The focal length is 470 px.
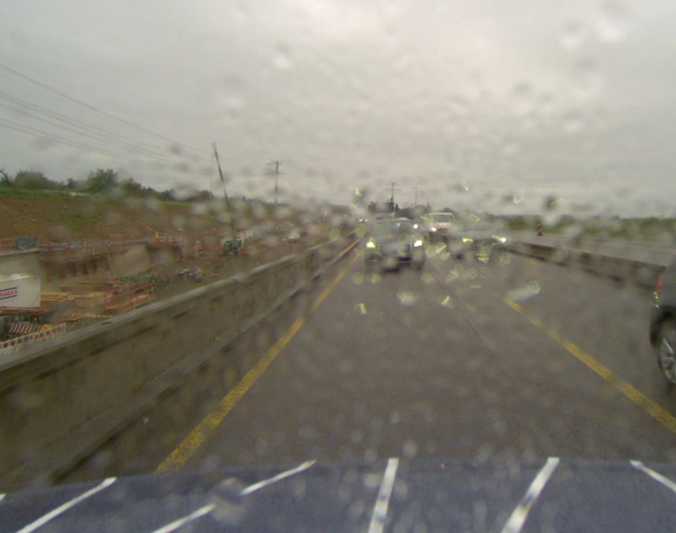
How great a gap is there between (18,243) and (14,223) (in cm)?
1004

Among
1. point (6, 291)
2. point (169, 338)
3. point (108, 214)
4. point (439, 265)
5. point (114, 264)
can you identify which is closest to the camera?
point (169, 338)

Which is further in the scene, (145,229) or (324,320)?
(145,229)

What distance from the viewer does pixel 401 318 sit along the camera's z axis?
785cm

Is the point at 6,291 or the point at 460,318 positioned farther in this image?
the point at 6,291

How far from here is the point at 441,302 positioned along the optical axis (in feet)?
29.8

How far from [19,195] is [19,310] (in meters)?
36.7

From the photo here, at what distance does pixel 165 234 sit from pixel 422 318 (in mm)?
75600

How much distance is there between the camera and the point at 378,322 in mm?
7617

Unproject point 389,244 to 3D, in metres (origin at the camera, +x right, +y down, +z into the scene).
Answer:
(1.55, -0.64, 13.25)

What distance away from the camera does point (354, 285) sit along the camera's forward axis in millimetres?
11773

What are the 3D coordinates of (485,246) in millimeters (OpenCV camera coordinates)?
(5406, -716, 16401)

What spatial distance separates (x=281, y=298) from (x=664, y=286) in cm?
619

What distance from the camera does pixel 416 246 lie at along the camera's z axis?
1386cm

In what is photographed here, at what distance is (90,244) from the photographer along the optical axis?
5123 centimetres

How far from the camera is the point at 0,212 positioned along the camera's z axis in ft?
176

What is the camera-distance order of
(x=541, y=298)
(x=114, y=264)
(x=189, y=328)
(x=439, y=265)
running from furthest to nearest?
1. (x=114, y=264)
2. (x=439, y=265)
3. (x=541, y=298)
4. (x=189, y=328)

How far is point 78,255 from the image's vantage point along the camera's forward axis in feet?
164

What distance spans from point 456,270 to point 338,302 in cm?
565

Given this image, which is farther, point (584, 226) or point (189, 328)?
point (584, 226)

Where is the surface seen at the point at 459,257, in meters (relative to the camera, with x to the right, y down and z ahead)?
(4.62, -0.32, 17.12)

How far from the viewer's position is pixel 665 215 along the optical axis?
3889 cm

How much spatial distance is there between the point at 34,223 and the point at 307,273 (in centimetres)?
5505
